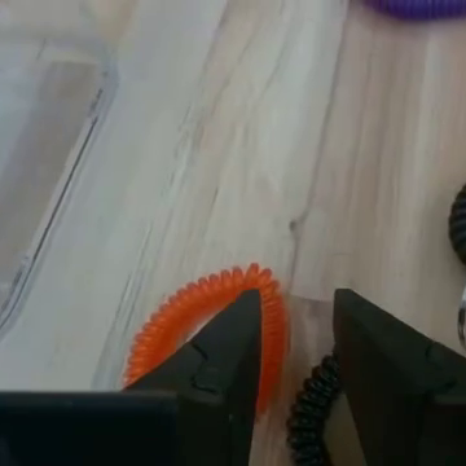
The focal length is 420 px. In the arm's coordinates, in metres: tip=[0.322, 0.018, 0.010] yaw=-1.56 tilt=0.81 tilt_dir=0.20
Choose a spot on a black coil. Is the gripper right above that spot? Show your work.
Black coil: at (313, 394)
Spot straight below the gripper: (308, 327)
Offset right in the image ≈ 0.001 m
Offset up in the image ≈ -0.020 m
Image right, in the arm's axes = (cos(yaw), sin(yaw)) = (cos(-1.56), sin(-1.56)) = (0.011, -1.000)
Image up, in the arm's axes = (-sin(yaw), cos(yaw)) = (1.000, 0.011)
Move = offset right × image right + offset up × image up = 0.001 × (0.011, -1.000) + (-0.020) × (1.000, 0.011) = (-0.020, -0.001) m
Goal = tip + move = (0.322, 0.018) + (-0.020, -0.001) = (0.302, 0.017) m
Length of the move = √((-0.020)² + (-0.001)²) = 0.02002 m
Lined up (within 0.02 m)? 0.02002 ≥ 0.02, so no
